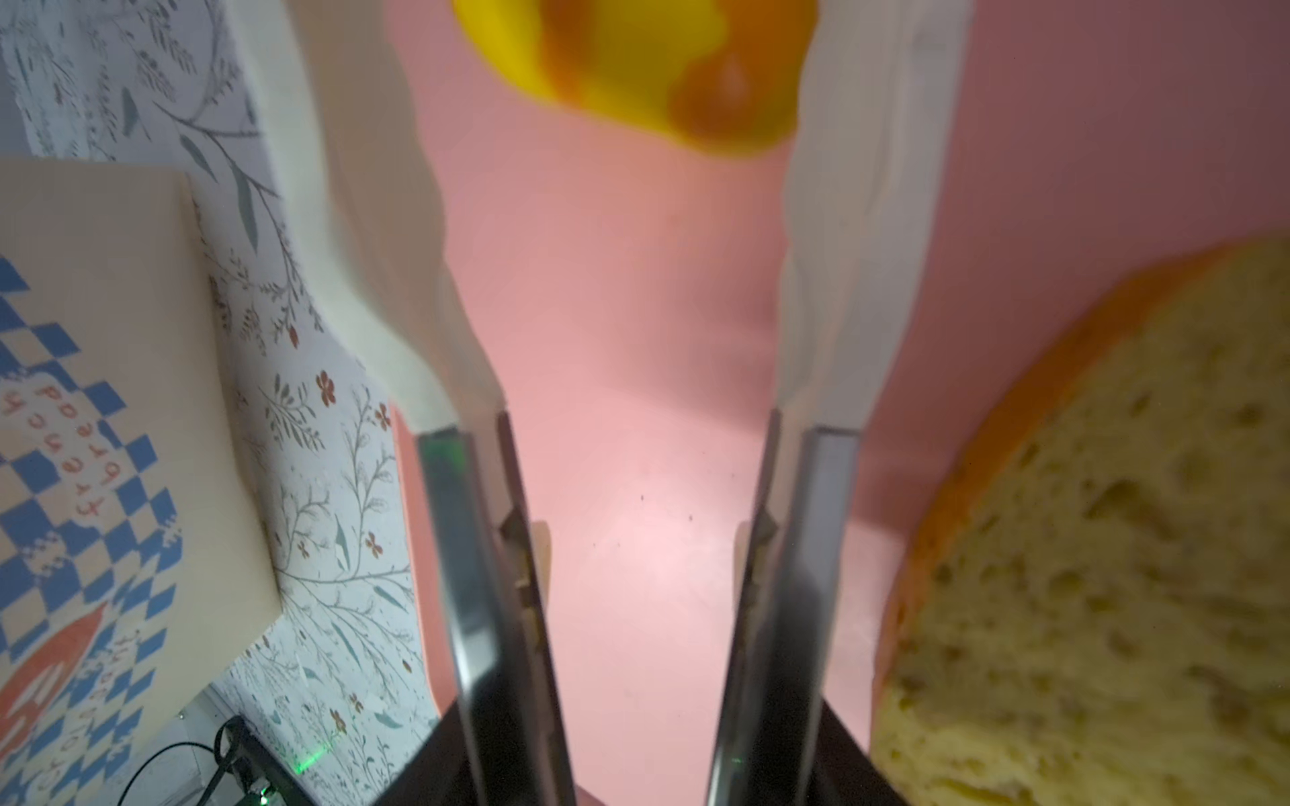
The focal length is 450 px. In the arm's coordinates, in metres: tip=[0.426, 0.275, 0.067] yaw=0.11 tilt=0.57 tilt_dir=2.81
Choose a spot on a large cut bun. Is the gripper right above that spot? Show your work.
Large cut bun: at (1118, 524)
Going straight down, the gripper lands at: (709, 547)
Offset right in the picture: about 0.072 m
Offset up in the picture: about 0.037 m
Picture right, in the arm's axes = (cos(yaw), sin(yaw)) = (cos(0.11), sin(0.11)) = (0.994, 0.110)
Picture up, in the arm's axes = (-sin(yaw), cos(yaw)) = (-0.110, 0.994)
Move = offset right * picture right + offset up * picture up = 0.072 * (0.994, 0.110) + 0.037 * (-0.110, 0.994) = (0.067, 0.045) m
Target = tip + move = (0.426, 0.275) + (0.067, 0.045) = (0.493, 0.320) m
Distance to move = sqrt(0.067^2 + 0.045^2) = 0.081 m
Lined up (within 0.02 m)? 0.081 >= 0.02, so no
